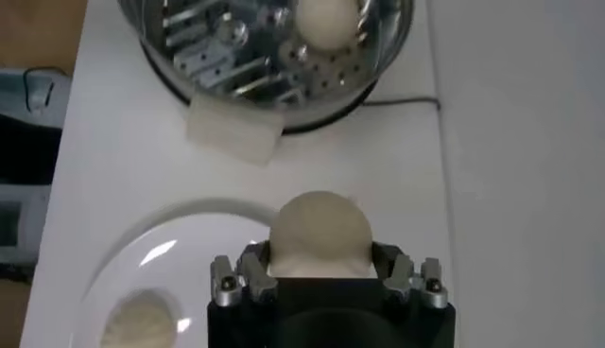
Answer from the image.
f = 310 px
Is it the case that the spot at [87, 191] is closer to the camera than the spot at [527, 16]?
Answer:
no
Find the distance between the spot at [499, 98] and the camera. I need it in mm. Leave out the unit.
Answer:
420
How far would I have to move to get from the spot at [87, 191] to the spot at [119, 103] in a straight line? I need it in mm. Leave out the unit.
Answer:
142
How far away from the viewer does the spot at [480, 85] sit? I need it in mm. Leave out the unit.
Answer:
456
